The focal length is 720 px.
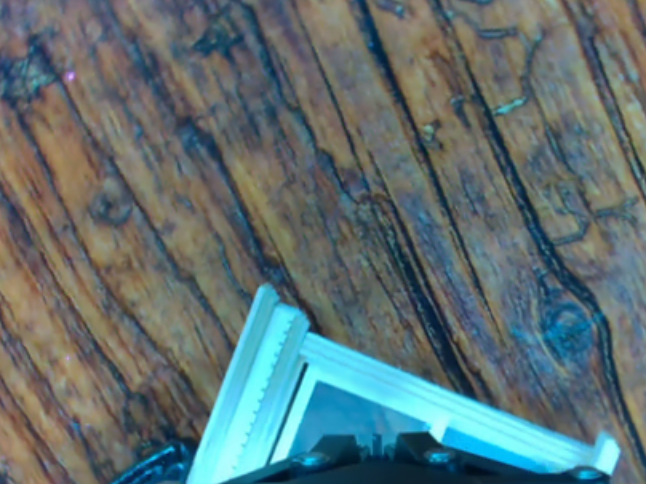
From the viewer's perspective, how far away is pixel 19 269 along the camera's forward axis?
12.01 inches

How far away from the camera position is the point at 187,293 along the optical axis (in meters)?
0.297

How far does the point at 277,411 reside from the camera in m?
0.282

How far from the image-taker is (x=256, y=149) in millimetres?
289

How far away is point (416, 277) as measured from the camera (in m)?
0.286

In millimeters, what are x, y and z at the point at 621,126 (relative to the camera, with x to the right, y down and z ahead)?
(115, -44, 272)

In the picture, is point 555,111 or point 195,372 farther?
point 195,372

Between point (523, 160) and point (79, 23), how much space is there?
0.182 meters

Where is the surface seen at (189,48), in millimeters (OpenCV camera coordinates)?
(-52, -76, 291)

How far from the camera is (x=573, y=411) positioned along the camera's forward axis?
28.2cm

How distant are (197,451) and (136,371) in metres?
0.046

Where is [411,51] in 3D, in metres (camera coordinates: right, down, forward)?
(0.034, -0.074, 0.280)

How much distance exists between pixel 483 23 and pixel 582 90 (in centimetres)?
4.6

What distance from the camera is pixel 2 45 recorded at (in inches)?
11.78

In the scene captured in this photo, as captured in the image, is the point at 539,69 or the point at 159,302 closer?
the point at 539,69

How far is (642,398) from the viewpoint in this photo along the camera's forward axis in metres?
0.278

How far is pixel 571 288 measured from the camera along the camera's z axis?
0.279 metres

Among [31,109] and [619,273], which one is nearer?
[619,273]

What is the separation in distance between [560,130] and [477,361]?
97 mm

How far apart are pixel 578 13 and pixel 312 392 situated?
0.179 m
